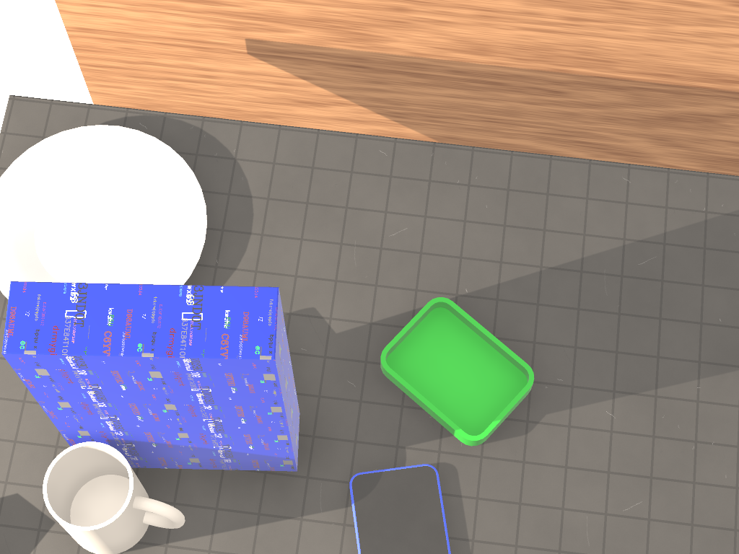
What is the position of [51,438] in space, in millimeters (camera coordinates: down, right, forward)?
(136, -269, 1237)

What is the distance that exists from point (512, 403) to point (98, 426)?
347mm

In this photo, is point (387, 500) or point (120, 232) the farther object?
point (120, 232)

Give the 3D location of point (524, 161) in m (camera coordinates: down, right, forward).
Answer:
(-0.105, 0.141, 1.331)

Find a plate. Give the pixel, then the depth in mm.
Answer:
(100, 210), 1310 mm

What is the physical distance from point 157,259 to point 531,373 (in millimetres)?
342

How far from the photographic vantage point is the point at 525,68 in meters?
1.515

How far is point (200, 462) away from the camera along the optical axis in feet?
3.947

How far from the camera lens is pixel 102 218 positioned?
1307 mm

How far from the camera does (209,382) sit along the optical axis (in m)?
0.999

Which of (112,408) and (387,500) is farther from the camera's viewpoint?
(387,500)

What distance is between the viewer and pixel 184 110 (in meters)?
1.700

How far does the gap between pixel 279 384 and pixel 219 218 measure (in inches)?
13.59

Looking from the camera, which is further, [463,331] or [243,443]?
[463,331]

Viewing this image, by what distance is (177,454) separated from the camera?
1.181 m

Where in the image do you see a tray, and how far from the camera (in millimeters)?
[457,371], 1255 millimeters

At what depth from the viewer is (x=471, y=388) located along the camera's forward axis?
124.9 cm

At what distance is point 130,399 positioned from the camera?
104.2 cm

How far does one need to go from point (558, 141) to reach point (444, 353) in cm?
47.6
